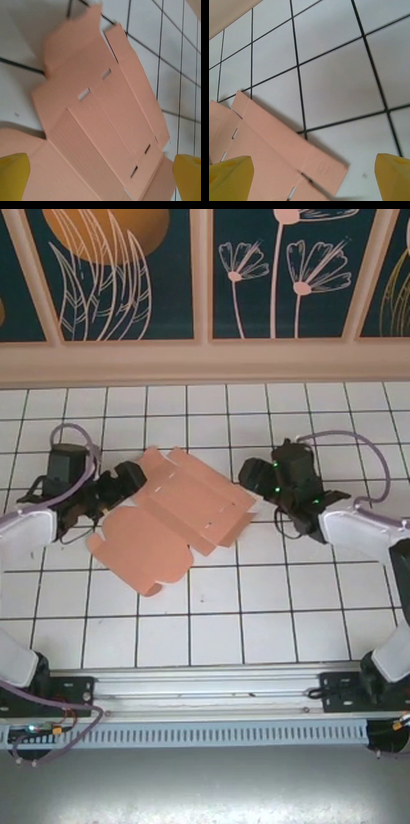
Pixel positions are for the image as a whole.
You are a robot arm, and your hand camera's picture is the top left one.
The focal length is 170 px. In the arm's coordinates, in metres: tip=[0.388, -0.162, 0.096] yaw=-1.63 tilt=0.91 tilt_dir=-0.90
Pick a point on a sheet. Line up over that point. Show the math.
Sheet: pixel (104, 121)
Going straight down, the gripper lands at: (38, 143)
Offset right in the picture: about 0.085 m
Offset up in the picture: about 0.020 m
Picture right, in the arm's axes = (cos(yaw), sin(yaw)) = (cos(-1.63), sin(-1.63)) = (-0.059, -0.998)
Picture up, in the arm's axes = (-sin(yaw), cos(yaw)) = (0.998, -0.059)
Move = offset right * picture right + offset up * picture up = 0.085 * (-0.059, -0.998) + 0.020 * (0.998, -0.059) = (0.015, -0.086) m
Goal = tip + move = (0.388, -0.162) + (0.015, -0.086) = (0.403, -0.248) m
Distance to move = sqrt(0.015^2 + (-0.086)^2) = 0.087 m
Lined up before moving (within 0.02 m)? 0.087 >= 0.02, so no
